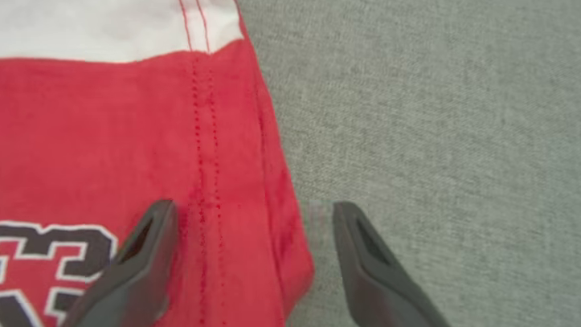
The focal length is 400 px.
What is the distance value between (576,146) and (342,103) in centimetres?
8.6

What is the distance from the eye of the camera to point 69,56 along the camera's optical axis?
11.9 cm

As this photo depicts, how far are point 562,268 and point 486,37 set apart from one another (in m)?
0.095

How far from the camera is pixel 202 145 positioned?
0.111 m

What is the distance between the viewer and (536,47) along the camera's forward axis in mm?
176

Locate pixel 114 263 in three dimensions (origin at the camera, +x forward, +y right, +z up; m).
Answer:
(0.077, -0.036, -0.021)

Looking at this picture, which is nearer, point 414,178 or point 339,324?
point 339,324

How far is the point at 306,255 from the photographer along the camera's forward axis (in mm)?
107

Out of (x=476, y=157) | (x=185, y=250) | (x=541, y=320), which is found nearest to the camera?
(x=185, y=250)

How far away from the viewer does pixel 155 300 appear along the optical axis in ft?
0.267

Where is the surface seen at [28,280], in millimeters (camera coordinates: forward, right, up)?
(79, -57, -26)

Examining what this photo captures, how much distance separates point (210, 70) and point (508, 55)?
121mm

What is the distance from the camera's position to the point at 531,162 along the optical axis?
5.70 inches

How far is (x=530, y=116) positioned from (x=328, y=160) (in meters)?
0.082

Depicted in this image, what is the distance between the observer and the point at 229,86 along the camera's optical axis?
0.122 m

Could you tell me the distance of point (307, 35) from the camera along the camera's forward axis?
15.2 cm

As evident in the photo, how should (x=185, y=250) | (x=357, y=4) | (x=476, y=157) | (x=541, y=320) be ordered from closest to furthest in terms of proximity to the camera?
(x=185, y=250)
(x=541, y=320)
(x=476, y=157)
(x=357, y=4)

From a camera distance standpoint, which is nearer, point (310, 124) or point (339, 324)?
point (339, 324)

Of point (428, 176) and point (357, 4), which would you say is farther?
point (357, 4)

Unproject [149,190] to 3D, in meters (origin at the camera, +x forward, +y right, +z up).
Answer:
(0.102, -0.038, -0.007)

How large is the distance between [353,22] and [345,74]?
2.8cm

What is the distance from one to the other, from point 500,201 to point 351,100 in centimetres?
5.7

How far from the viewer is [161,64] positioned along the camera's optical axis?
0.123 m
